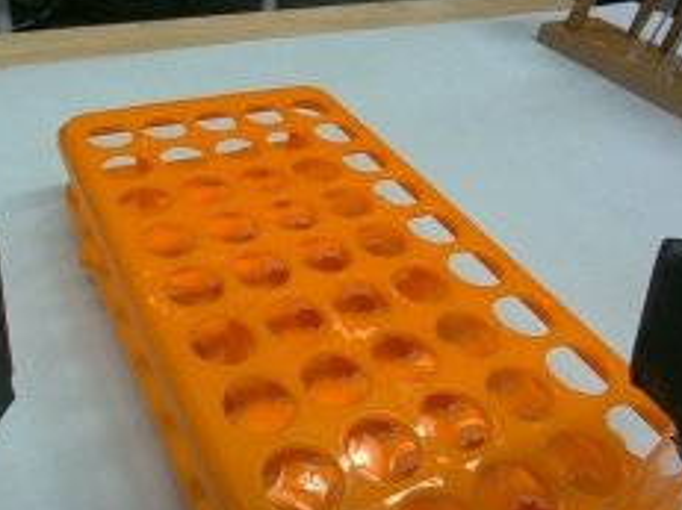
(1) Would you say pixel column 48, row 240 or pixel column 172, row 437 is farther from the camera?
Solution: pixel column 48, row 240
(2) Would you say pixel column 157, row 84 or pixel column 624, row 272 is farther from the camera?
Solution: pixel column 157, row 84
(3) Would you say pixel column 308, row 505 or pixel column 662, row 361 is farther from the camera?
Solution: pixel column 308, row 505
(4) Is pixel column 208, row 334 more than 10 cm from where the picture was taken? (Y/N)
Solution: Y
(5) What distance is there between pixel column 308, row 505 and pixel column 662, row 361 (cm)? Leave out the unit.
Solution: 8.5
